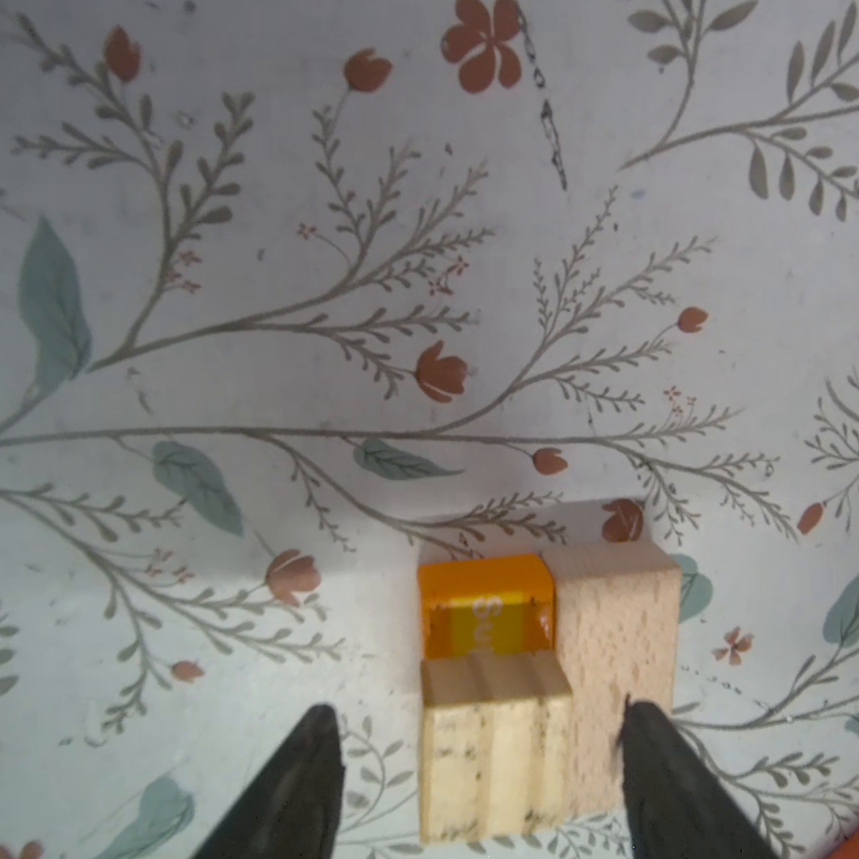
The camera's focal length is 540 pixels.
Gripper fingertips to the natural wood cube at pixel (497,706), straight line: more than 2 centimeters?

no

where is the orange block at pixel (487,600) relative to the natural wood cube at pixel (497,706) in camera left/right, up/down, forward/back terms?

left: 0.2 centimeters, up: 1.6 centimeters, forward: 1.0 centimeters

